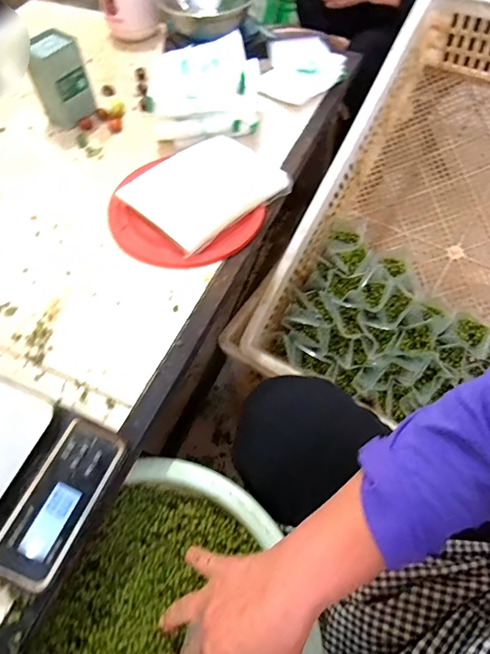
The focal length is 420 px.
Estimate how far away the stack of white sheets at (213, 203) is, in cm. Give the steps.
Edges: (115, 195), (290, 180)
Real span ≈ 26.2 cm
Apparent span = √((290 - 115)² + (195 - 180)²) = 176 px
Distance from the camera = focal length · real span / apparent span = 420 · 26.2 / 176 = 62.5 cm
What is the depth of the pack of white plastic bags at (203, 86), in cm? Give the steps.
Edges: (148, 85), (257, 85)
Real span ≈ 17.6 cm
Apparent span = 257 - 148 = 109 px
Distance from the camera = focal length · real span / apparent span = 420 · 17.6 / 109 = 67.8 cm
